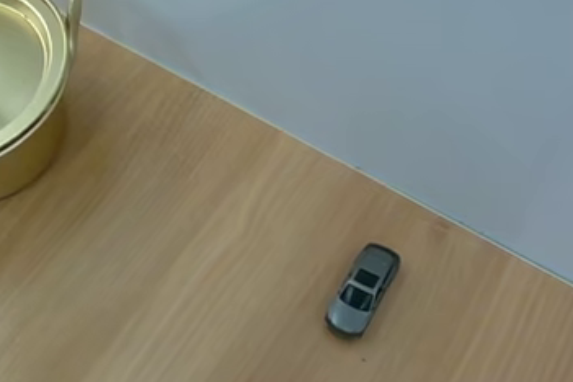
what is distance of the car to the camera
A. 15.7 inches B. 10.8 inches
A
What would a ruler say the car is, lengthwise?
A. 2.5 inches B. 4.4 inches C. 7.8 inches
A
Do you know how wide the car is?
1.0 inches
